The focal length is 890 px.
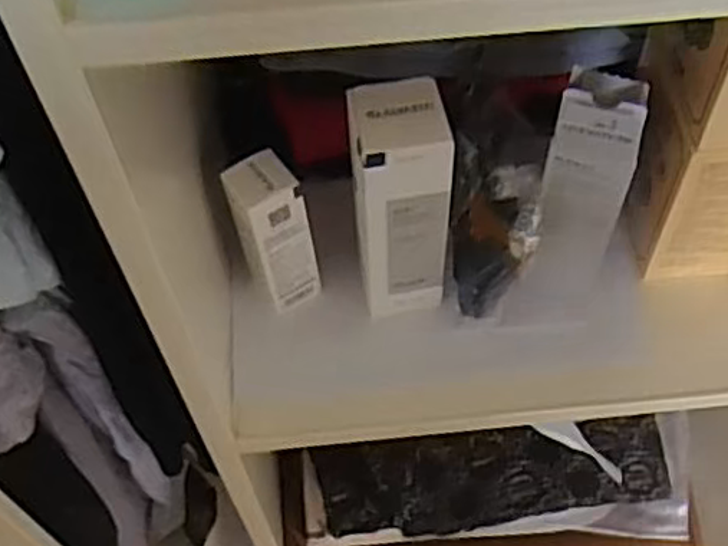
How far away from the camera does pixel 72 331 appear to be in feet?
1.696

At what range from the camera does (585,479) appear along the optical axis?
2.609 ft

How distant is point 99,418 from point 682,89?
0.459 metres

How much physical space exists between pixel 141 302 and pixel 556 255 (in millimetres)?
293

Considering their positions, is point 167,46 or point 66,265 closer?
point 167,46

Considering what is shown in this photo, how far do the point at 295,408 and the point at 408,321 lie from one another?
10.1cm

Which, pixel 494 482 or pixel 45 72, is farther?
pixel 494 482

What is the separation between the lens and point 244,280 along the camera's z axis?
686 mm

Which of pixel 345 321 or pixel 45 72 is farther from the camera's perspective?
pixel 345 321

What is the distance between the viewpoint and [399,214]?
1.800 feet

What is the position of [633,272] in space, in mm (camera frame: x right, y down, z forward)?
(201, -1, 659)

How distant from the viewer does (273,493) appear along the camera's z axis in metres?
0.887

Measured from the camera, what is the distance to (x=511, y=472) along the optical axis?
2.633 feet

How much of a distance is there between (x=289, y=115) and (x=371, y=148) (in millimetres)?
214

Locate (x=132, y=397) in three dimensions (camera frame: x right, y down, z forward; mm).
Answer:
(-152, 82, 592)

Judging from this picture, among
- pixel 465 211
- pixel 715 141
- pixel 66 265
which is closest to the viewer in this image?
pixel 66 265

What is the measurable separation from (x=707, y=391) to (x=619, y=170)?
0.204m

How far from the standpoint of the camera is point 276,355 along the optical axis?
64.0 cm

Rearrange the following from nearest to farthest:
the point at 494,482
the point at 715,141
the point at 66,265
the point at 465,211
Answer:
the point at 66,265 < the point at 715,141 < the point at 465,211 < the point at 494,482

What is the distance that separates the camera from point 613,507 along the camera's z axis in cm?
86.3

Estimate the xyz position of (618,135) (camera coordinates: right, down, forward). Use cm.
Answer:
(14.2, -7.7, 49.6)

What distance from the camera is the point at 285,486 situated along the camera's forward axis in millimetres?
890

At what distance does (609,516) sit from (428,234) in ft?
1.451
